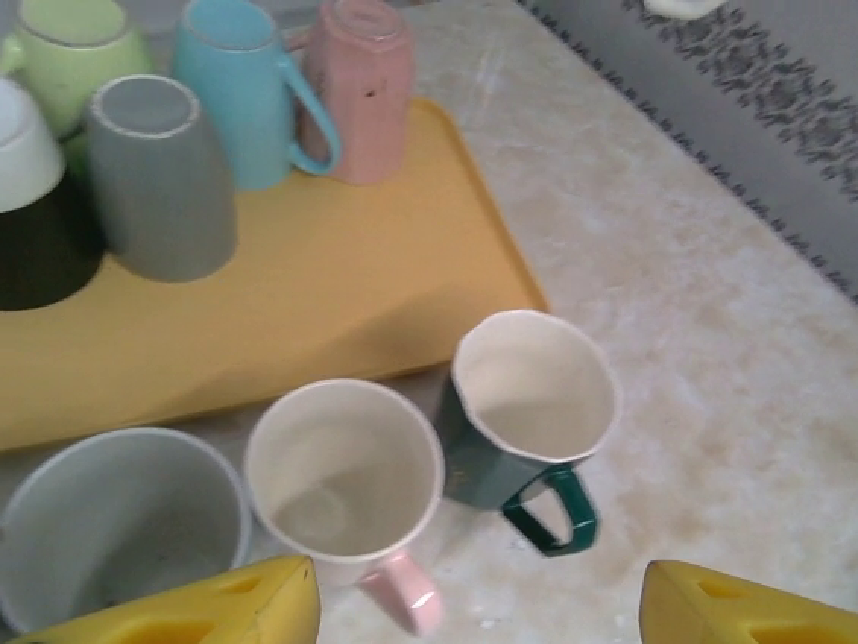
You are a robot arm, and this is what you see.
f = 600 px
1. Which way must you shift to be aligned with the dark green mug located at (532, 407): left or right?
Right
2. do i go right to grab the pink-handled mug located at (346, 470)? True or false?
False
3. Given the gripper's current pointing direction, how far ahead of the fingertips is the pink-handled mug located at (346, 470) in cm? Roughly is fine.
Around 19 cm
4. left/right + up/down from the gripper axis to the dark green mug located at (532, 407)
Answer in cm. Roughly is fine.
3 cm to the right / 10 cm down
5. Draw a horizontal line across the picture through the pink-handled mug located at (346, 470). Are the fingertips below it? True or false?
True
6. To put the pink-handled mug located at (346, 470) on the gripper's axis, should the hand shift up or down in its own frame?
Down
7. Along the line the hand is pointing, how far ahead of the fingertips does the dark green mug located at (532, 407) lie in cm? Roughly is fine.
Around 23 cm
